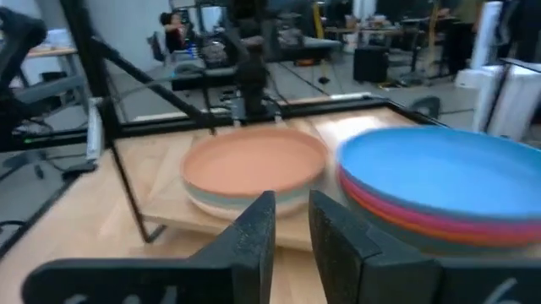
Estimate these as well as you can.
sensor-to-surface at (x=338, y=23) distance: 172 in
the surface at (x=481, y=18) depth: 129 in
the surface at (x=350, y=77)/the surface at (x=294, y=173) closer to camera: the surface at (x=294, y=173)
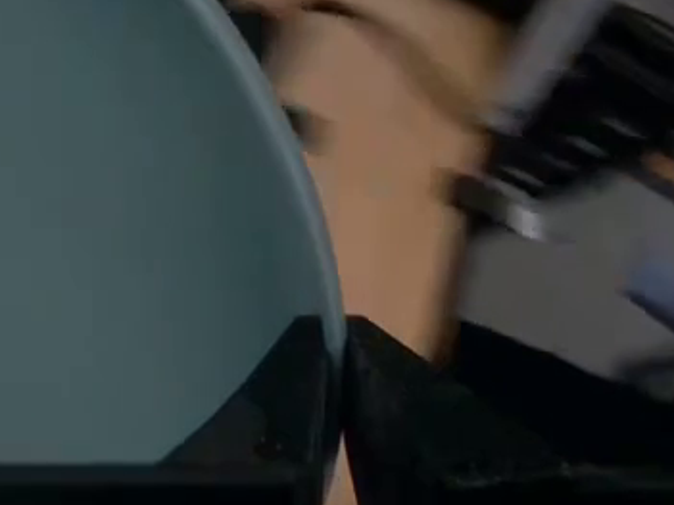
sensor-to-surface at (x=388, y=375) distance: 3 in
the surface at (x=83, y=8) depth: 4 in
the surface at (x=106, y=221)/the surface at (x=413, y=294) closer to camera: the surface at (x=106, y=221)
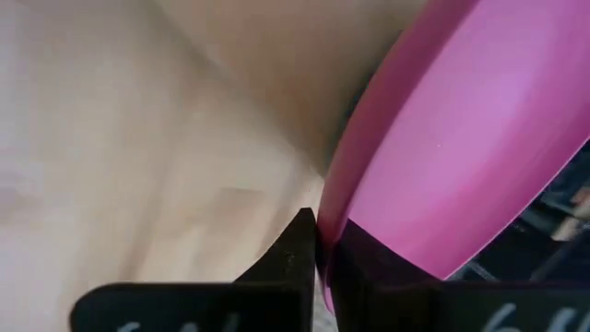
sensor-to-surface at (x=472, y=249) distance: 7 in
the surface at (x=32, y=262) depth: 8 in
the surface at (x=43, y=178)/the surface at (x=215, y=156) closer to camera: the surface at (x=43, y=178)
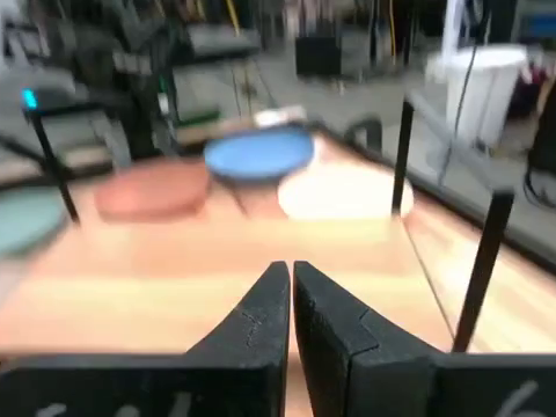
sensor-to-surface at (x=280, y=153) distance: 27 in
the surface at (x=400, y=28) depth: 148 in
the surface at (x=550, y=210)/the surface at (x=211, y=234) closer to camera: the surface at (x=211, y=234)
